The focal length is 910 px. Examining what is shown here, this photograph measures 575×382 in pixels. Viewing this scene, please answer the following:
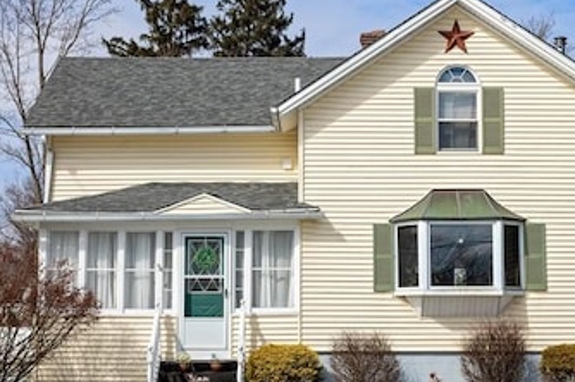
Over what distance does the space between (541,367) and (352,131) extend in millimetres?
5530

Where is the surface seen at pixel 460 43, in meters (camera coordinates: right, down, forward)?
(3.26, -2.77, 17.13)

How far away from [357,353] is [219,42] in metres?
32.4

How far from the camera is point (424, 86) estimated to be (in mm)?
17105

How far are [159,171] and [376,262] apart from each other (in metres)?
4.93

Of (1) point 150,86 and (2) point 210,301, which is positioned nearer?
(2) point 210,301

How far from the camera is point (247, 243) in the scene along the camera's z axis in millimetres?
16844

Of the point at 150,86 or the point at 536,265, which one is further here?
the point at 150,86

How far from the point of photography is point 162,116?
1846 centimetres

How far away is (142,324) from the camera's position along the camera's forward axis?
1664 cm

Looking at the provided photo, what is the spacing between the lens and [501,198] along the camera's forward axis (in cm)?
1675

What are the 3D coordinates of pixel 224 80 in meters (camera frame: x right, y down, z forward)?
(-1.40, -2.48, 20.49)

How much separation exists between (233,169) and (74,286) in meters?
4.00

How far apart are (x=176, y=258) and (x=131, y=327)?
1.48 m

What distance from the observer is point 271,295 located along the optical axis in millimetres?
16850

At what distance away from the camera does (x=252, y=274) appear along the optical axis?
55.2 feet

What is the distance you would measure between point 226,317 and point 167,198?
2.51 meters

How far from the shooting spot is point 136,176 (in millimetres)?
18457

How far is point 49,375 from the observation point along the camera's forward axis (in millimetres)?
16464

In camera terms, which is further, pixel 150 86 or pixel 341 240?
pixel 150 86

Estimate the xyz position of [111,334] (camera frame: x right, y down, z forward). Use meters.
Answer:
(-3.20, 2.61, 16.59)
